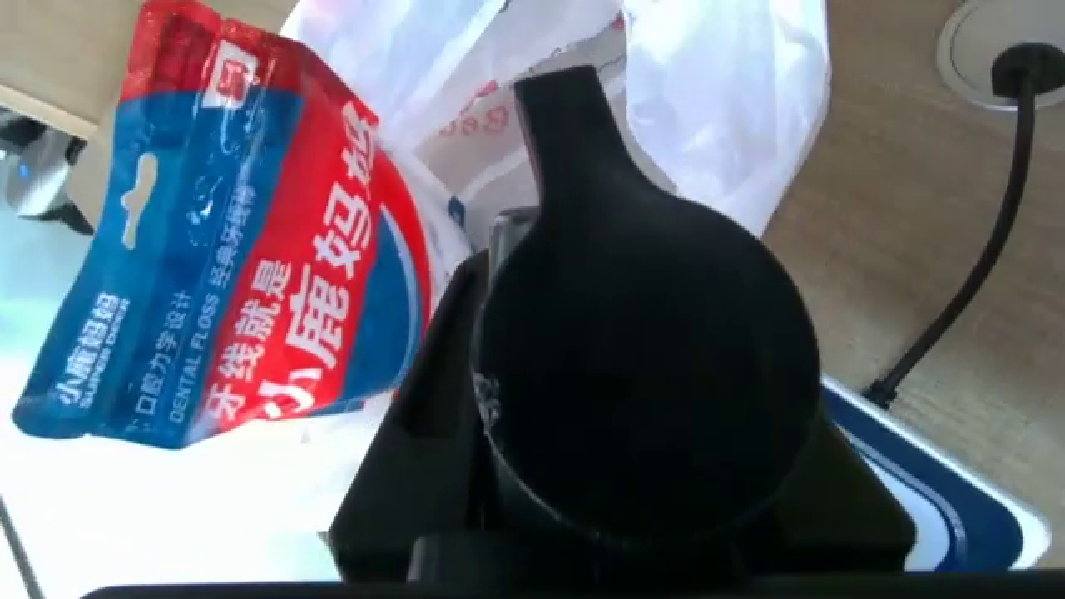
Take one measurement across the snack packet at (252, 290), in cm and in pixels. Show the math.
Physical span: about 14.3 cm
Edge pixels: (206, 436), (325, 65)
Apparent span = sqrt((325 - 206)^2 + (436 - 65)^2) = 390 px
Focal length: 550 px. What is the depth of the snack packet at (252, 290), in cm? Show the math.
Depth = focal length * physical span / apparent span = 550 * 14.3 / 390 = 20.2 cm
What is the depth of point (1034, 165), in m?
0.21
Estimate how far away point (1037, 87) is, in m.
0.22
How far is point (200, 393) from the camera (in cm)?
18.6
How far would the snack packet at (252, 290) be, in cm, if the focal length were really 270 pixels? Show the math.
Depth = focal length * physical span / apparent span = 270 * 14.3 / 390 = 9.9 cm
